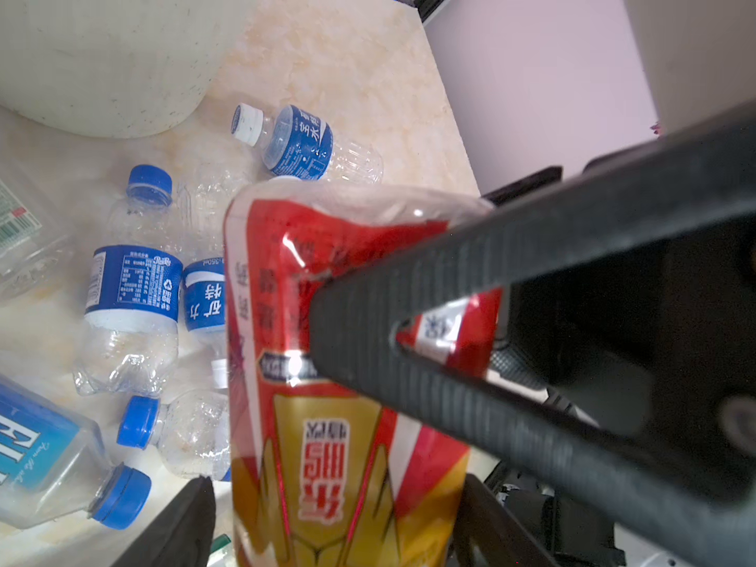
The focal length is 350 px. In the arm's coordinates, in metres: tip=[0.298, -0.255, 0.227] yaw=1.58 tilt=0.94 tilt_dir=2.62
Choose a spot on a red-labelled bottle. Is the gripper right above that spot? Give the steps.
Red-labelled bottle: pixel (338, 433)
Spot straight below the gripper: (326, 500)
Gap right in the picture ~ -0.017 m (as if seen from straight overhead; perspective puts the point's pixel right of the landing spot)
Gap up in the picture ~ 0.017 m
Picture right, in the arm's axes = (cos(yaw), sin(yaw)) = (cos(1.58), sin(1.58)) = (-0.009, 1.000)
Picture up, in the arm's axes = (-sin(yaw), cos(yaw)) = (-1.000, -0.009)
Move = gap right * picture right + gap up * picture up = -0.017 * (-0.009, 1.000) + 0.017 * (-1.000, -0.009) = (-0.017, -0.017) m
New position = tip + move = (0.298, -0.255) + (-0.017, -0.017) = (0.281, -0.272) m
Length of the move = sqrt((-0.017)**2 + (-0.017)**2) = 0.024 m
Lined up (within 0.02 m)? 0.024 >= 0.02, so no
